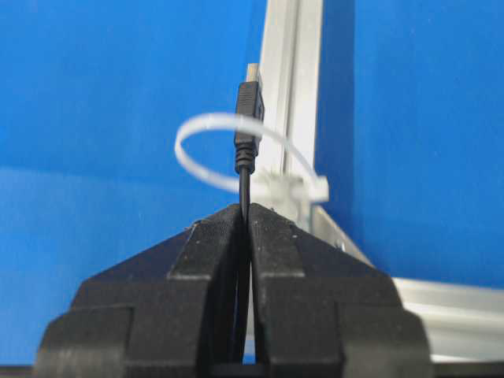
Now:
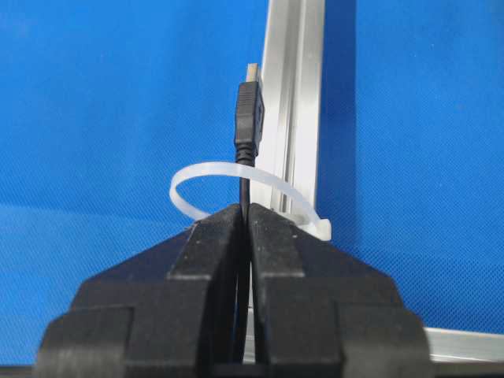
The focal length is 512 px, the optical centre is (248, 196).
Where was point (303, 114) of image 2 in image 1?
[303, 83]
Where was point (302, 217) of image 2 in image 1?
[302, 179]
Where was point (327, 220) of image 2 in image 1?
[325, 179]
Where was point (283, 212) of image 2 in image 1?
[284, 172]
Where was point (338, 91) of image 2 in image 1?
[337, 66]
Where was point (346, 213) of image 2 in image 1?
[344, 179]
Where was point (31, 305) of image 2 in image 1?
[42, 263]
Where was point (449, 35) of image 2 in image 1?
[446, 13]
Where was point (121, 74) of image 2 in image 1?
[128, 48]
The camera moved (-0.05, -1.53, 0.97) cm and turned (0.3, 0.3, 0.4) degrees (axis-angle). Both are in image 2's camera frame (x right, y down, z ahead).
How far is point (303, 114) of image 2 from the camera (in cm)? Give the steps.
In image 1: (303, 83)
Lens distortion: small
Corrected for the turn = (303, 83) rotated by (-0.3, -0.3, -0.4) degrees = (299, 85)
Shift in y = 85 - 114 = -29 px
Pixels from centre = 85 - 196 = -111 px
Depth = (focal length * move down - pixels from centre * move ahead) / shift = (512 * (-1.53) - (-111) * 0.97) / (-29) = (-783.36 - (-107.67)) / (-29) = -675.69 / (-29) = 23.3 cm
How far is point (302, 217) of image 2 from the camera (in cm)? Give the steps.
In image 1: (302, 179)
Lens distortion: small
Corrected for the turn = (302, 179) rotated by (-0.3, -0.3, -0.4) degrees = (299, 181)
Shift in y = 181 - 217 = -36 px
Pixels from centre = 181 - 196 = -15 px
Depth = (focal length * move down - pixels from centre * move ahead) / shift = (512 * (-1.53) - (-15) * 0.97) / (-36) = (-783.36 - (-14.55)) / (-36) = -768.81 / (-36) = 21.4 cm
